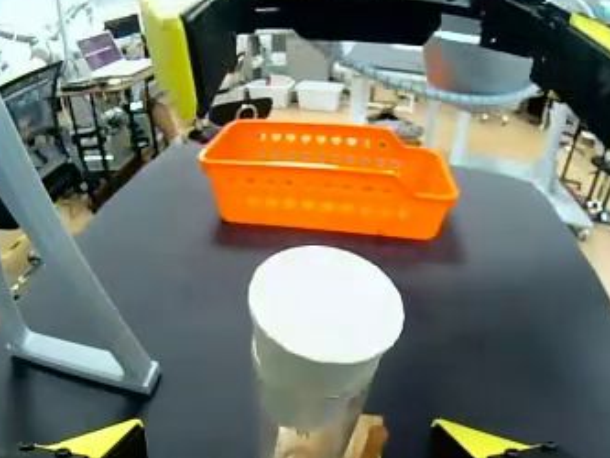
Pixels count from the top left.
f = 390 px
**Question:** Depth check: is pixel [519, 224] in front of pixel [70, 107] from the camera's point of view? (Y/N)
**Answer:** Y

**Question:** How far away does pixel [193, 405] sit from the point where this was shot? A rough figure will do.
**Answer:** It's roughly 26 cm from the lens.

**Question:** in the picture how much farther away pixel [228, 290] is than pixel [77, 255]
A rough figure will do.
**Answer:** Roughly 16 cm farther from the camera.

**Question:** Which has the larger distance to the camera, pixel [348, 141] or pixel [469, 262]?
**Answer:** My answer is pixel [348, 141].

